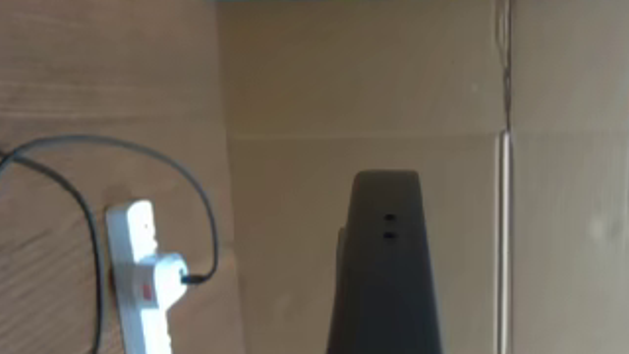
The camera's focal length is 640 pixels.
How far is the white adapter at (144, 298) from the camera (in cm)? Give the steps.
Actual size: about 6.3 cm
Edges: (119, 302), (183, 293)
Size in pixels = sqrt((183 - 119)^2 + (302 - 293)^2) = 65 px
Distance from the camera = focal length * actual size / size in pixels = 640 * 6.3 / 65 = 62.0 cm
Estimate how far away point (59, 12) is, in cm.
55.4
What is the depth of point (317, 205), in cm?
103.0
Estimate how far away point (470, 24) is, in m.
0.96
